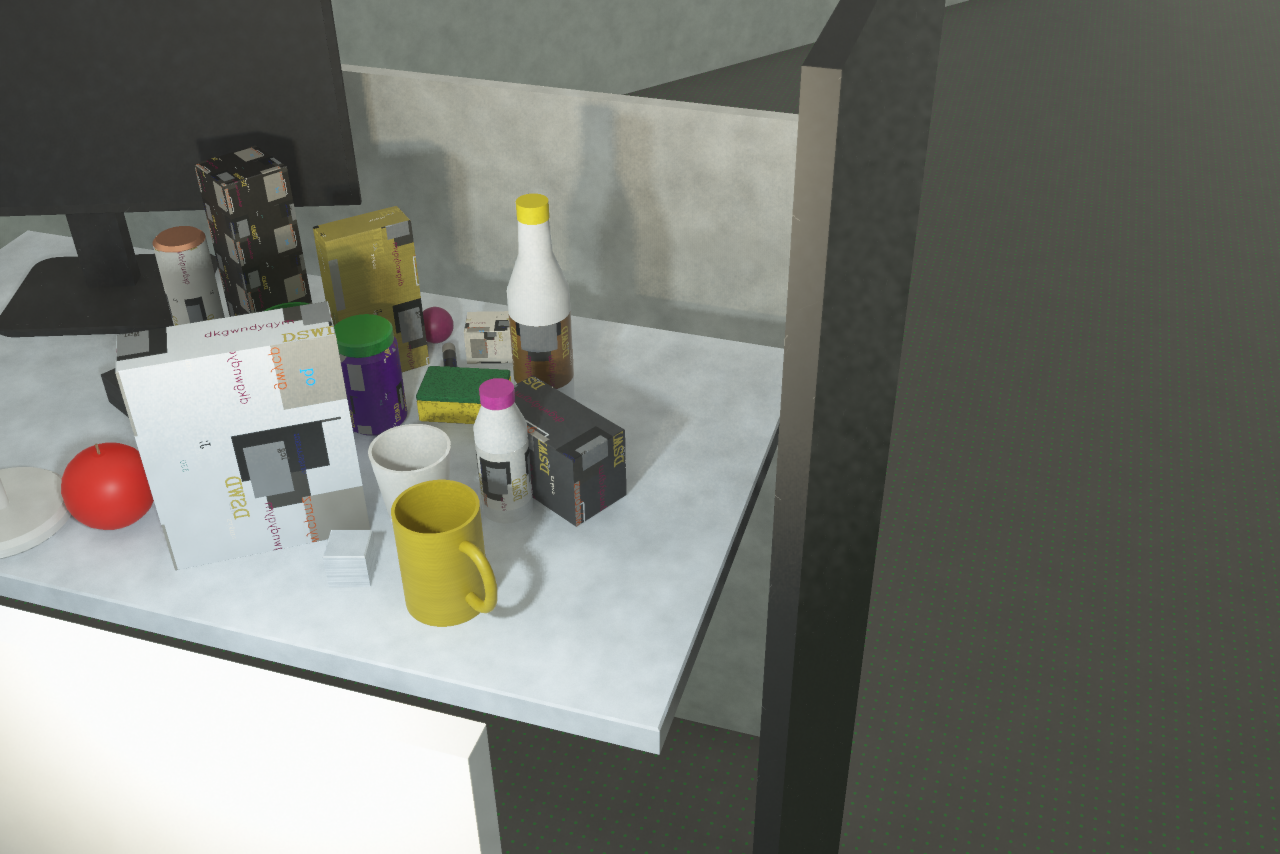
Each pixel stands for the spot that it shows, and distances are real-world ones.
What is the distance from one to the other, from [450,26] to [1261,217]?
7.490 feet

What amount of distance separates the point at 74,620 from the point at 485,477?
145.5 centimetres

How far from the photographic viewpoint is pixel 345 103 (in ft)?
4.560

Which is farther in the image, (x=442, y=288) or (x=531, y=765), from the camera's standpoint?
(x=531, y=765)

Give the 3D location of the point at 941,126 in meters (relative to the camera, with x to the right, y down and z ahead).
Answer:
(0.915, -0.912, 3.958)

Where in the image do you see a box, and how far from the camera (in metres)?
(243,432), 1.078 metres

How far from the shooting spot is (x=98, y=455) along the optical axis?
1150mm

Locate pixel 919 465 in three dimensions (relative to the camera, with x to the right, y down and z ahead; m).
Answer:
(0.561, 0.077, 2.619)

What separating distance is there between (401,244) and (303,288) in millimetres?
151

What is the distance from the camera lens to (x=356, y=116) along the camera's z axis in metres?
1.629

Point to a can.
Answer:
[187,275]

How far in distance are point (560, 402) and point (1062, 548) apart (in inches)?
59.21

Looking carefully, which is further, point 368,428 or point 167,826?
point 368,428

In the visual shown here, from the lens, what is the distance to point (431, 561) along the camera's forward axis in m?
1.035

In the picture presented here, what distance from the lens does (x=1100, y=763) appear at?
2014 millimetres

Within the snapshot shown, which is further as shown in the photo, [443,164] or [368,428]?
[443,164]

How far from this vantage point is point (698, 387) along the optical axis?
135.3cm

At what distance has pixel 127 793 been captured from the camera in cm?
65.8

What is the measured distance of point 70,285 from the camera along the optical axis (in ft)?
4.990
